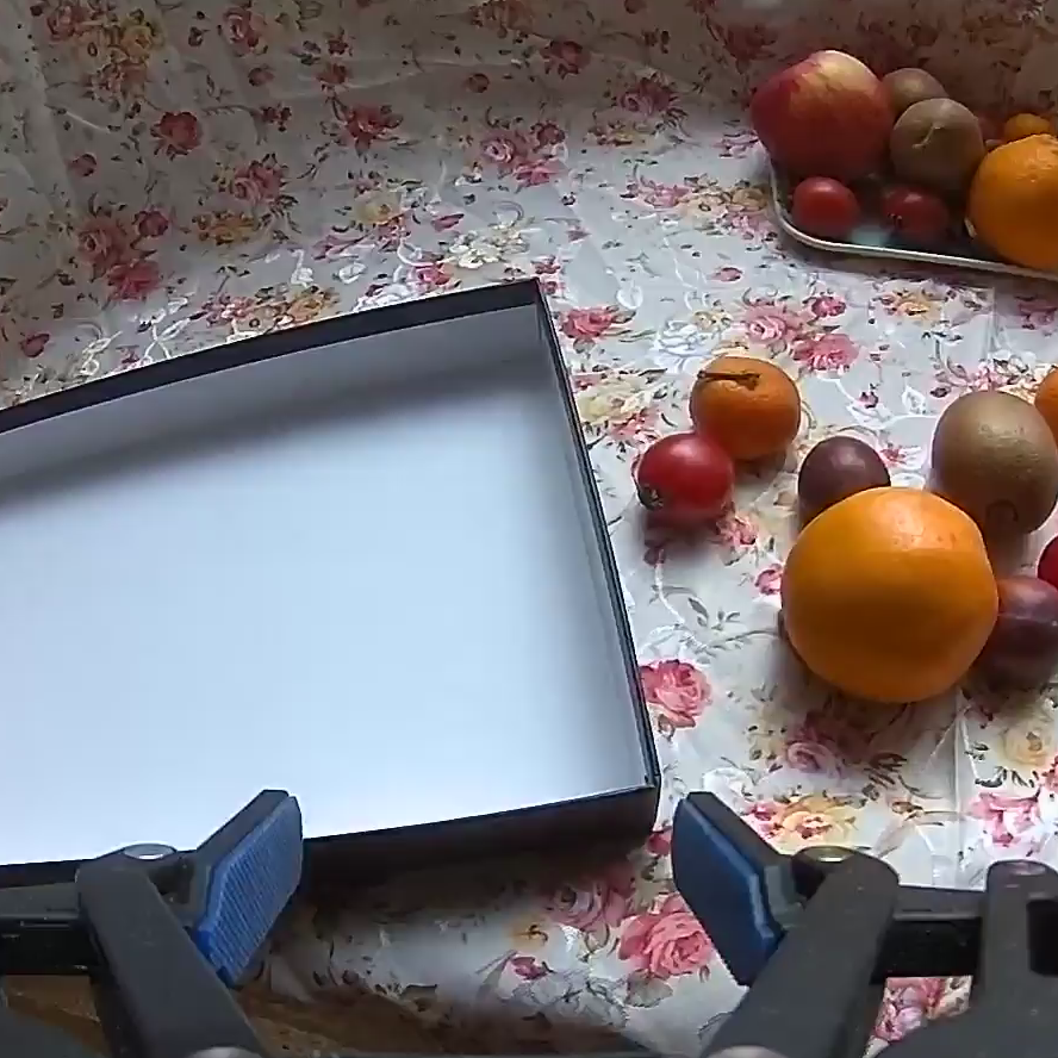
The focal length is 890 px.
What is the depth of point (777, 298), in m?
0.376
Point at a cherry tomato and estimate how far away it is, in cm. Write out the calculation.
Location: (684, 478)
Opposite edges: (636, 480), (733, 480)
Span in pixels = 733 - 636 = 97 px
True span ~ 3.4 cm
Depth = focal length * true span / span in pixels = 890 * 3.4 / 97 = 31.2 cm
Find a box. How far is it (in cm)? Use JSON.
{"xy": [319, 564], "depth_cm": 32.6}
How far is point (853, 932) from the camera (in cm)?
8.0
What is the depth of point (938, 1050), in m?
0.057
